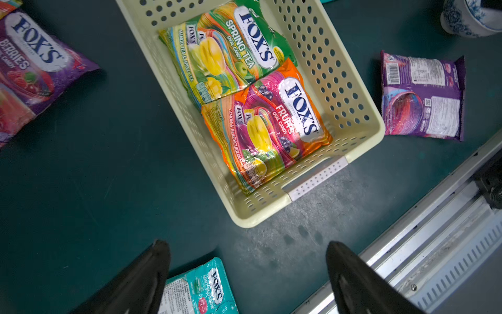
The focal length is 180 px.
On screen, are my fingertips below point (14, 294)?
No.
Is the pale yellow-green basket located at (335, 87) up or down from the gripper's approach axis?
Up.
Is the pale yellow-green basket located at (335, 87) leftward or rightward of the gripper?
Right.
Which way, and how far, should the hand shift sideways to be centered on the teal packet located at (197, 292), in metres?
Left by 0.067 metres.
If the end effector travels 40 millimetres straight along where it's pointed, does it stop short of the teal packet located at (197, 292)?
Yes.
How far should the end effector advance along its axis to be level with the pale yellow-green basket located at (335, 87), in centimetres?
About 19.3 centimetres.
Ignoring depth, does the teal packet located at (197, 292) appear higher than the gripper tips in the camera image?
No.
